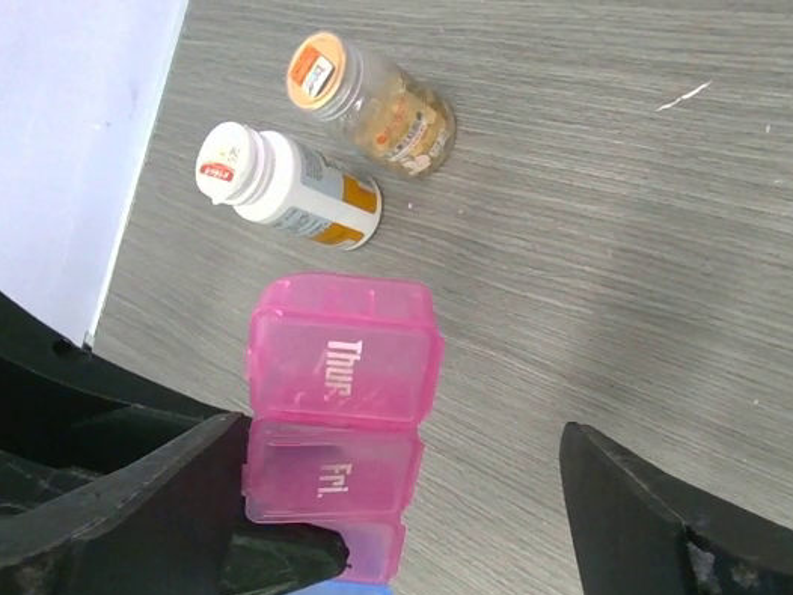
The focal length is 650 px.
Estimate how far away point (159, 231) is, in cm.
53.9
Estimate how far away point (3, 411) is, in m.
0.163
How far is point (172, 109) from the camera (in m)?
0.541
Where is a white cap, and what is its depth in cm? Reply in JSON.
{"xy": [228, 151], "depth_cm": 32.9}
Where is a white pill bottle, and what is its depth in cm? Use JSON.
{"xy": [264, 173], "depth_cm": 33.1}
